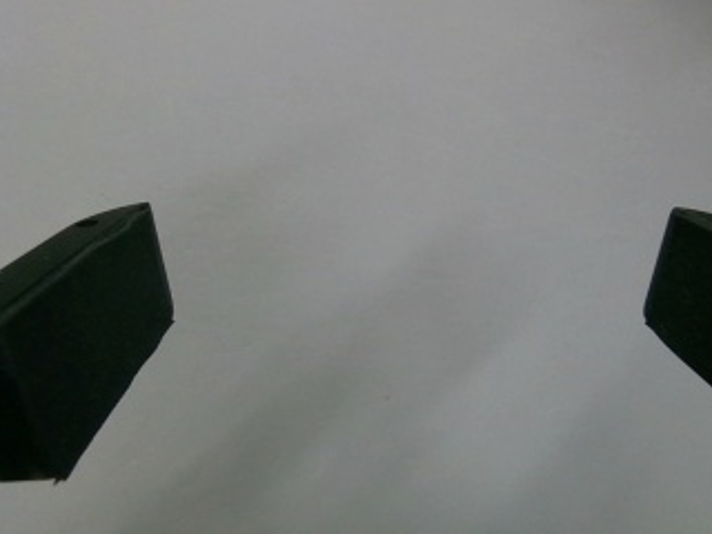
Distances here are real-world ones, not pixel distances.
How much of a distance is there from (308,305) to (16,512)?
3.90 inches

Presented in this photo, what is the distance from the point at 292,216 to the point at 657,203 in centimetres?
15.1

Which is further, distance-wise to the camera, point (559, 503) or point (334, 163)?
point (334, 163)

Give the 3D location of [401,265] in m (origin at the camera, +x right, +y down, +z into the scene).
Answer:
(0.017, 0.000, 0.177)

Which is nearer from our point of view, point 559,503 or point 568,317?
point 559,503

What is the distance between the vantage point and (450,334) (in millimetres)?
166

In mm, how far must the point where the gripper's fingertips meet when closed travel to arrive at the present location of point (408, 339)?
65

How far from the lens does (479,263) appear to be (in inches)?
7.06

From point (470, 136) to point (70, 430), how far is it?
18.3 centimetres

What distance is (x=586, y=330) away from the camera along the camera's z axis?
0.556ft

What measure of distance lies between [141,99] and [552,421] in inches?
7.95

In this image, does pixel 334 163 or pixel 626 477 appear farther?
pixel 334 163

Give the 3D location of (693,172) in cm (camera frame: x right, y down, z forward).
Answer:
(14.9, -4.2, 20.5)

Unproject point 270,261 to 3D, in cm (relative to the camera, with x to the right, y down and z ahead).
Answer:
(-3.0, -0.2, 17.5)

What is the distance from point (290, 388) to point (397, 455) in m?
0.04

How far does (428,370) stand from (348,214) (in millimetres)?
66

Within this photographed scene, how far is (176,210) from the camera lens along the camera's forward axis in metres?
0.18

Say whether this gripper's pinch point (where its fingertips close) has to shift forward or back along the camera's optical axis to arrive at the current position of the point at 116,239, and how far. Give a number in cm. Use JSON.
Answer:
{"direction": "back", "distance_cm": 3.1}

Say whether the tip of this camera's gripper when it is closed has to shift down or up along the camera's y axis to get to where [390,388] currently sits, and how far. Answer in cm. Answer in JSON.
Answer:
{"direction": "down", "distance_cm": 4.4}

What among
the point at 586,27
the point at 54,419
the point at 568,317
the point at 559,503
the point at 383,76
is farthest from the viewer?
the point at 586,27

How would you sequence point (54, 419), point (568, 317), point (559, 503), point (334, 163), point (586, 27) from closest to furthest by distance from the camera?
point (54, 419) → point (559, 503) → point (568, 317) → point (334, 163) → point (586, 27)

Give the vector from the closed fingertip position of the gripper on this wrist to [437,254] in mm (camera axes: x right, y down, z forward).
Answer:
(20, 0, 73)

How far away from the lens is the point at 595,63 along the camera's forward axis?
23.2 cm

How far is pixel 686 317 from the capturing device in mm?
75

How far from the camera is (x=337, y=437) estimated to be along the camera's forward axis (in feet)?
0.49

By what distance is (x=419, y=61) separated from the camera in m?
0.23

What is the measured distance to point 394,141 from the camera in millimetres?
203
